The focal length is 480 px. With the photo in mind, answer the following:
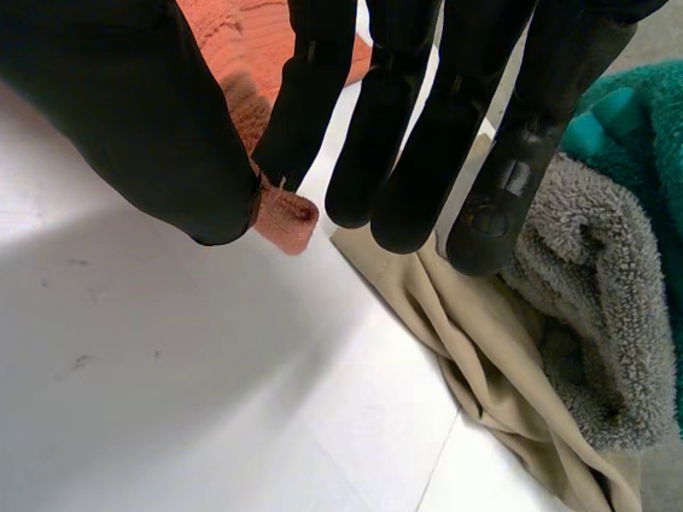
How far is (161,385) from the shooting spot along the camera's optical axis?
0.516 feet

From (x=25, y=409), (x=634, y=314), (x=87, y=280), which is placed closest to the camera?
(x=25, y=409)

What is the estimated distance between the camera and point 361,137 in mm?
135

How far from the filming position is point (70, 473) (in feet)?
0.422

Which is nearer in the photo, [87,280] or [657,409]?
[87,280]

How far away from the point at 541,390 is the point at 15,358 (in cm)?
22.9

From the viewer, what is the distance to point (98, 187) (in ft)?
0.577

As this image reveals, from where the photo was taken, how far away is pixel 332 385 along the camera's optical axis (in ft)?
0.683

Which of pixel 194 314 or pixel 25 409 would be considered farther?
pixel 194 314

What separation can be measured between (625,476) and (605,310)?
93 mm

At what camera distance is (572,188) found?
7.84 inches

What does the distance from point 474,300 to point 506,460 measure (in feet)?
0.329

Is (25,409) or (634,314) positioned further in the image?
(634,314)

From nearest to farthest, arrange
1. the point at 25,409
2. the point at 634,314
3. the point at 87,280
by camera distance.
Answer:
the point at 25,409
the point at 87,280
the point at 634,314

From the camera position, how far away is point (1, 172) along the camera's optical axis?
0.506 feet

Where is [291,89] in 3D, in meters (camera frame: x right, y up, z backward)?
(-0.014, 0.047, -0.136)

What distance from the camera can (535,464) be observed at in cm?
27.8

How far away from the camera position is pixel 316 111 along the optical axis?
0.452ft

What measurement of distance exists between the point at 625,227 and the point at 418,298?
4.09 inches

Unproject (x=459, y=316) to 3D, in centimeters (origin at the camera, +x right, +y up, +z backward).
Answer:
(6.2, -3.2, -25.2)

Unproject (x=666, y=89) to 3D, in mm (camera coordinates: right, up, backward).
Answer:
(125, 64, -184)

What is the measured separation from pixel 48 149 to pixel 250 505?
0.145 metres

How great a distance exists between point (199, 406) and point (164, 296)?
42mm
